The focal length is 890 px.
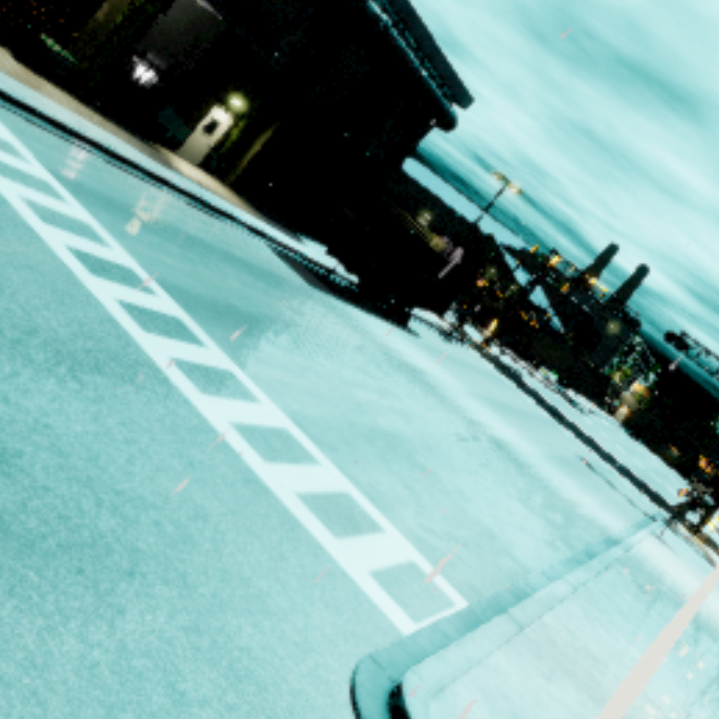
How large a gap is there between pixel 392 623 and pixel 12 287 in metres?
6.10

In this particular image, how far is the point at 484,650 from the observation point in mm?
11355

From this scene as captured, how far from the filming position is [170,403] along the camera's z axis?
38.3ft

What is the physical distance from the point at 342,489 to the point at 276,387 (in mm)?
2940

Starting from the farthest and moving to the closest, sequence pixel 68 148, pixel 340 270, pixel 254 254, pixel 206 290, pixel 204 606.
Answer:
pixel 340 270
pixel 254 254
pixel 68 148
pixel 206 290
pixel 204 606

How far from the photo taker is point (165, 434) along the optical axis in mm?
10717

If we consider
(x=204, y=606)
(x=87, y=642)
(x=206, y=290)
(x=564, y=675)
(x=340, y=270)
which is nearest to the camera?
(x=87, y=642)

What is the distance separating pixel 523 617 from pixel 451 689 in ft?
13.9

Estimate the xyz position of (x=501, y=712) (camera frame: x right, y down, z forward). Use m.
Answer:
(1.52, 3.64, 10.21)

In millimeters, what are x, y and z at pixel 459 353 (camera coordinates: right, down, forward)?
(5517, -625, 49352)

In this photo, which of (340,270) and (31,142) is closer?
(31,142)

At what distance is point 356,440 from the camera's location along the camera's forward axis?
16.9 metres

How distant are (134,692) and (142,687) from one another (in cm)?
11

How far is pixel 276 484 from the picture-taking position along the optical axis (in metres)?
12.0

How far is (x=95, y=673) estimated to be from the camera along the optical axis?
649 centimetres

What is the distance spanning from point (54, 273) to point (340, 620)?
20.7 ft

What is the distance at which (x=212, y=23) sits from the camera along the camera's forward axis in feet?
96.9

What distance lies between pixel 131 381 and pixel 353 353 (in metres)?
13.7

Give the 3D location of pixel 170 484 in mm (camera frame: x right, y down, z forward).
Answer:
(-1973, 1223, 9724)

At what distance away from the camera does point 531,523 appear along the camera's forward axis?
2217 cm

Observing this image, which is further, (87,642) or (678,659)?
(678,659)

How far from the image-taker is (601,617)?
17483 millimetres

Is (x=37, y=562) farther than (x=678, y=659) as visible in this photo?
No
